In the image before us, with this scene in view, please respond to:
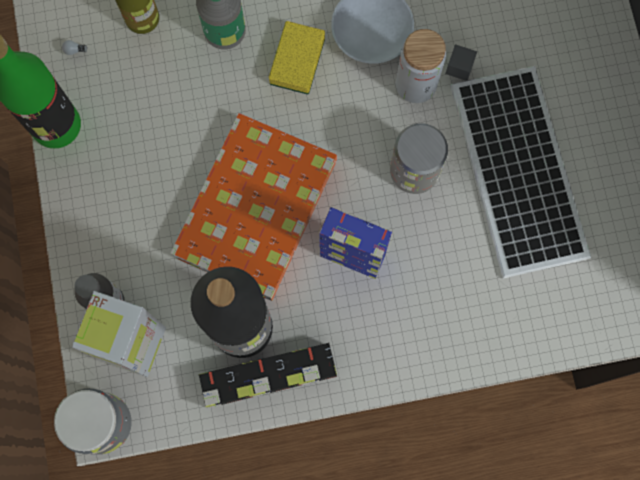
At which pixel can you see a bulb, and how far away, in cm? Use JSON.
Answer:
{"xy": [73, 47], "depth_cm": 152.5}

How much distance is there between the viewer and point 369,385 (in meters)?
1.434

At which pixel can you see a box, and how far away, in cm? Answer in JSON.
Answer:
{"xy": [267, 375], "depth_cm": 139.7}

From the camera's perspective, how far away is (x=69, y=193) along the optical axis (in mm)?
1496

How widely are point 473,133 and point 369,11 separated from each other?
9.84 inches

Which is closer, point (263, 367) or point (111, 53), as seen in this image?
point (263, 367)

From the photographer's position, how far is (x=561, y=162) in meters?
1.488

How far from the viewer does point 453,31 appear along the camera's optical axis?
1.548 metres

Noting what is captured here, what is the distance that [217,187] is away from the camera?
4.802 feet

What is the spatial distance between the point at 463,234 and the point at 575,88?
11.22 inches

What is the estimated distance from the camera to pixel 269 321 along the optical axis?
1.366 meters

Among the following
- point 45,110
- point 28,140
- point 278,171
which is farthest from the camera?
point 28,140

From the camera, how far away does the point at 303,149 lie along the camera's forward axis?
1475mm

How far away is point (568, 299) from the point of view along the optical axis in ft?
4.785

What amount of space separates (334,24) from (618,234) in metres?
0.523

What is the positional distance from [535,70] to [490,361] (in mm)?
440

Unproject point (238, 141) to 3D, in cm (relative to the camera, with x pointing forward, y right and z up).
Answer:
(147.8, -11.9, 14.3)

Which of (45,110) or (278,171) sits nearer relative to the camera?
(45,110)

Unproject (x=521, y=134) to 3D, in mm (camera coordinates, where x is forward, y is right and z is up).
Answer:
(1494, 297, 155)
